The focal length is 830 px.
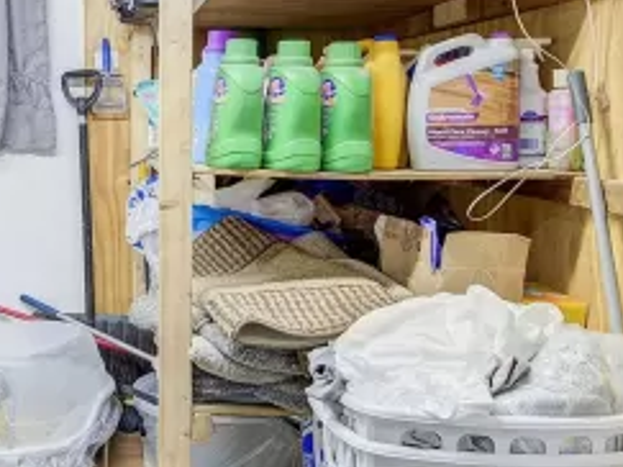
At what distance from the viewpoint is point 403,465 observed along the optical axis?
1.38 metres

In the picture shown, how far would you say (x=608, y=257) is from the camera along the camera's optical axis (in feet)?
5.84

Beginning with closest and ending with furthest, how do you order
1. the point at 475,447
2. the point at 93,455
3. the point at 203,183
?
1. the point at 475,447
2. the point at 203,183
3. the point at 93,455

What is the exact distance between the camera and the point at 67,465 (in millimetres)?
2280

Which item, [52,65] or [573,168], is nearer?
[573,168]

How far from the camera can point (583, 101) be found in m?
1.86

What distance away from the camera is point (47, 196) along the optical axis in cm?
294

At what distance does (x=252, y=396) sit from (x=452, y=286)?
49cm

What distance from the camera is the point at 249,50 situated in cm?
179

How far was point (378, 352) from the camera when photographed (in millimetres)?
1444

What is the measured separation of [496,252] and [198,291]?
0.62 meters

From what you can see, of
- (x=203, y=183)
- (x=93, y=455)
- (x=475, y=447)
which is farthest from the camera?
(x=93, y=455)

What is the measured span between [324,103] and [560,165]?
486mm

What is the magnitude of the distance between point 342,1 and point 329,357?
1113 mm

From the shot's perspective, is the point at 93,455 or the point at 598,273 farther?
the point at 93,455

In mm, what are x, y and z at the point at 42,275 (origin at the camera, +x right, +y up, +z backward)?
(-992, -166, -2970)

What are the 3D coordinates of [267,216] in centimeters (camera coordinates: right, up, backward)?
(-13, 5, -236)

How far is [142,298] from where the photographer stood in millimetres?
2403

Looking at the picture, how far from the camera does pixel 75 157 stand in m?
2.95

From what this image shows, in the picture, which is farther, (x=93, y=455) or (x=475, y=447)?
(x=93, y=455)

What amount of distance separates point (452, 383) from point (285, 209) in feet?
3.56

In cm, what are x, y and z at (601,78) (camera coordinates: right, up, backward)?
(55, 32, -188)

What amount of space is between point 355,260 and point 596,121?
67 cm
